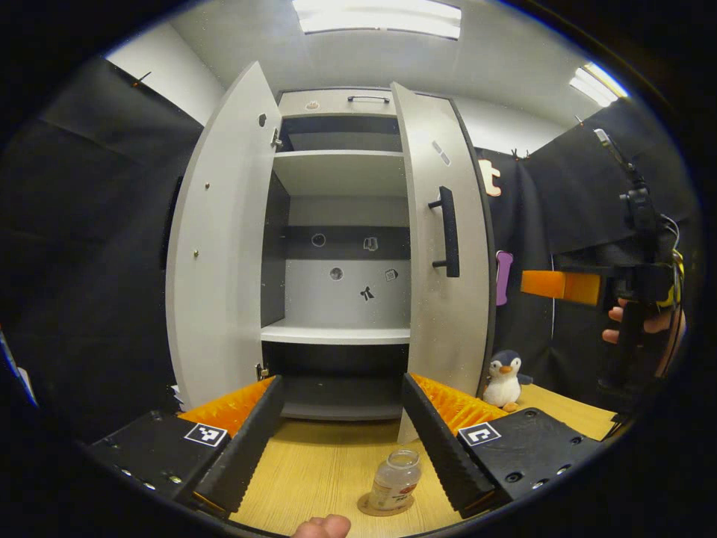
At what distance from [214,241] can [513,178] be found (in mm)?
1304

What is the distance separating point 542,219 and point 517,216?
0.14 meters

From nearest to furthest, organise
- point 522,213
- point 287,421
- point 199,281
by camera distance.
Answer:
point 199,281
point 287,421
point 522,213

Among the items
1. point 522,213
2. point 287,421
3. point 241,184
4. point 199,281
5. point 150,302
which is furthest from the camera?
point 522,213

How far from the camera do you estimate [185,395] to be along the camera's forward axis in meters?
0.16

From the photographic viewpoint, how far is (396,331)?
19.52 inches

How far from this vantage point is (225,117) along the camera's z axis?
0.696ft

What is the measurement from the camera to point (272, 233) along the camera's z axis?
0.53 m

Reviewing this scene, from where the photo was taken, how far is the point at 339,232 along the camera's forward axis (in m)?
0.69

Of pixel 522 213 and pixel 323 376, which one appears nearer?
pixel 323 376

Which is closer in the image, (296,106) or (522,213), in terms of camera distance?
(296,106)

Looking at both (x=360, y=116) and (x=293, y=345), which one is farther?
(x=293, y=345)

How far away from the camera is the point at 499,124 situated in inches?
41.80

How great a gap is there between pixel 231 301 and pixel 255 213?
184mm

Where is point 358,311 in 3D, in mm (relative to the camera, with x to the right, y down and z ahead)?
(-1, 140, 688)

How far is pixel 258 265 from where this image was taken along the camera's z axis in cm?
41.0

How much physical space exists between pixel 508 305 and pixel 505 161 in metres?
0.84

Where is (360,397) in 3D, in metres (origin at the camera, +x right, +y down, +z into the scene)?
(0.007, 0.349, 0.507)

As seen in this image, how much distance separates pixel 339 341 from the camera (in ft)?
1.37

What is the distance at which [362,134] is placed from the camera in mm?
566

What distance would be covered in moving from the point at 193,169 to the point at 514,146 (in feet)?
5.23

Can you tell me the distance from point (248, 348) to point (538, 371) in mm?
1365

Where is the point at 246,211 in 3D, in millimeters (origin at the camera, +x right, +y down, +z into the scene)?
(-177, -106, 347)
